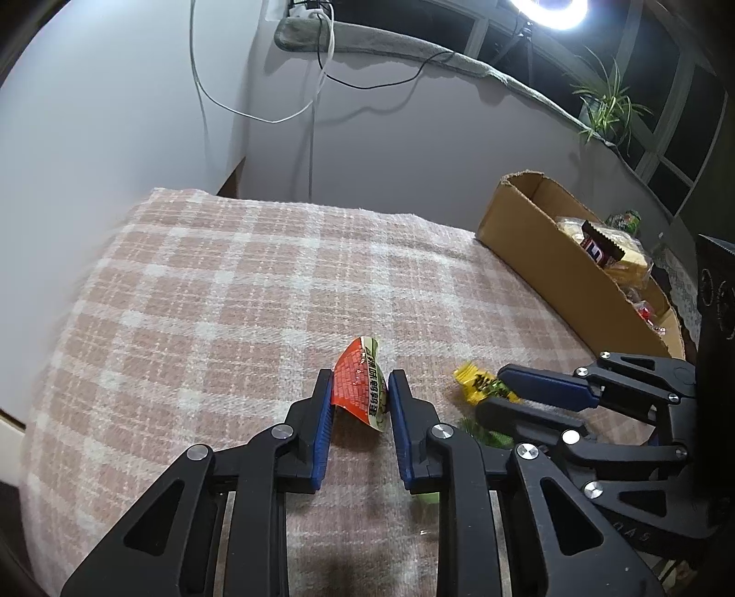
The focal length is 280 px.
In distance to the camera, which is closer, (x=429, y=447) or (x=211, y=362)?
(x=429, y=447)

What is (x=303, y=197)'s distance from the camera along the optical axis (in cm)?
63.7

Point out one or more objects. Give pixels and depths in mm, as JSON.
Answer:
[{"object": "pink checked cloth", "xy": [230, 299], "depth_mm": 147}, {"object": "red snack packet", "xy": [361, 391], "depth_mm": 103}]

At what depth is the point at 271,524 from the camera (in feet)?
0.152

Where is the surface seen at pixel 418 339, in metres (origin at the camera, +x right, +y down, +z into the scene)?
(0.032, 0.019, 0.160)

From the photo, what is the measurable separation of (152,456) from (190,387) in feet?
0.132

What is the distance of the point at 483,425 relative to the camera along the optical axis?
4.76 inches

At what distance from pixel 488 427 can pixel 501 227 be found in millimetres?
174

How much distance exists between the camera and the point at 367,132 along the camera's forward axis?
522 mm

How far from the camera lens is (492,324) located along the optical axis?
181mm

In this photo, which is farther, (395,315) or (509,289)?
(509,289)

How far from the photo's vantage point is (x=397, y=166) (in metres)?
0.586

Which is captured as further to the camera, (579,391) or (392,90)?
(392,90)

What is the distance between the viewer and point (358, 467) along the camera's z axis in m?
0.110

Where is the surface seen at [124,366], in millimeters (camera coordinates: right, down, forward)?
(-123, 32, 105)

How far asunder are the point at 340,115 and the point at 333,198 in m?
0.206

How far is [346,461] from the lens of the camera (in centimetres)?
11.1

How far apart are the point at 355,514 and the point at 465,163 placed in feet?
2.255
